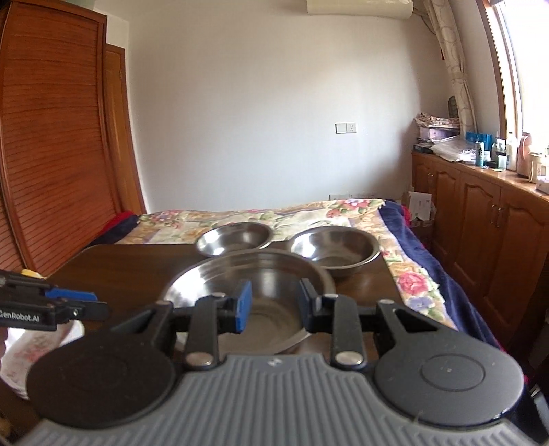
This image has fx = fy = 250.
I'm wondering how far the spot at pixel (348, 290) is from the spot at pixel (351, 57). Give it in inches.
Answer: 82.2 in
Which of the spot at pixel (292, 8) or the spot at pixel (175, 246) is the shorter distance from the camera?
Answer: The spot at pixel (175, 246)
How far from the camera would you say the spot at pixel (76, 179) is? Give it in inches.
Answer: 37.8 in
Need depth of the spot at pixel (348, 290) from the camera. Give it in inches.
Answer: 12.3 in
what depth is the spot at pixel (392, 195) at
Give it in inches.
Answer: 81.9 in
